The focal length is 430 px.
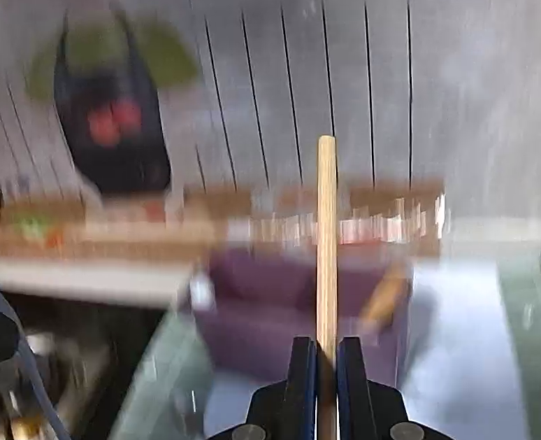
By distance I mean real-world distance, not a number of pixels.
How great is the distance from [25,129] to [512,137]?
25.04 inches

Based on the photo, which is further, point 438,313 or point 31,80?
point 31,80

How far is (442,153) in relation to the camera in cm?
43.0

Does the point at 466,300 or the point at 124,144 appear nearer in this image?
the point at 466,300

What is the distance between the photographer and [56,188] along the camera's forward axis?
1.944 feet

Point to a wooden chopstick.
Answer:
(325, 323)

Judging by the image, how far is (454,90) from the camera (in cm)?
39.1

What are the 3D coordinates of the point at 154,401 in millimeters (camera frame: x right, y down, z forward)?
(-119, 176, 389)

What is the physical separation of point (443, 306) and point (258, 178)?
0.26 m

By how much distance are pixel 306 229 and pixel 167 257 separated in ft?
0.67

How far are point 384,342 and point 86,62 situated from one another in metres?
0.46

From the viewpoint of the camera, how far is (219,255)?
0.41 metres

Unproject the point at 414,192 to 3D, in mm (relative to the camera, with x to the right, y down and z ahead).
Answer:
(160, -32, 463)

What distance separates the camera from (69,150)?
21.67 inches

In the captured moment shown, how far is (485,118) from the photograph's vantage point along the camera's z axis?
1.302 ft

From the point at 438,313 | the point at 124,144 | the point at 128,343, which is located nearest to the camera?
the point at 438,313

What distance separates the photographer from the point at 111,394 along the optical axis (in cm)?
40.5

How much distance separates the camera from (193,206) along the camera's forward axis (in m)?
0.55
